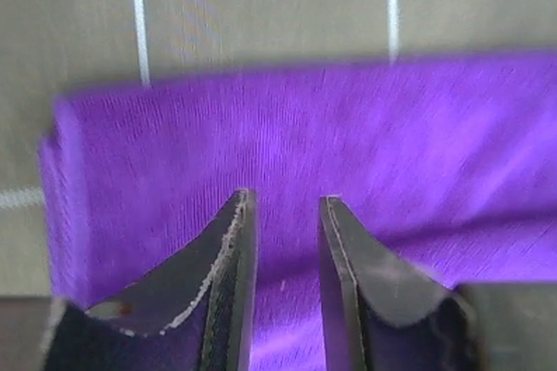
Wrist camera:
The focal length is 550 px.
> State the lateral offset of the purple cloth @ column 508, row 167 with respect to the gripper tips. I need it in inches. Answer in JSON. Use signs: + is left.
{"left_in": -3.8}
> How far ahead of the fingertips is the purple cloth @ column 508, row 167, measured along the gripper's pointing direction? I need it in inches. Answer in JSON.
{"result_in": 2.5}
